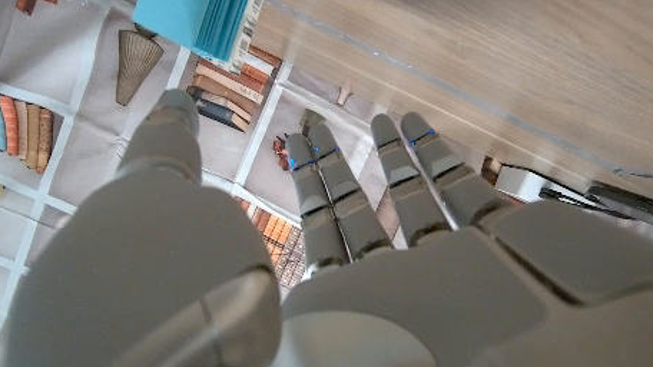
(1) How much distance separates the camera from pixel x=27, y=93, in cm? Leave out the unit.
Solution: 54.7
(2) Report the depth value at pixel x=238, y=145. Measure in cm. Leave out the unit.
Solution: 57.3
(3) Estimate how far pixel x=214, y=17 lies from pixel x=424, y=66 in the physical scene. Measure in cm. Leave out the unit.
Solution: 19.5
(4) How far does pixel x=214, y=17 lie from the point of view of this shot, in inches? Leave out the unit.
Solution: 6.1
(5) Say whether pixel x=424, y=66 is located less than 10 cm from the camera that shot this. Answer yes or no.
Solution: no
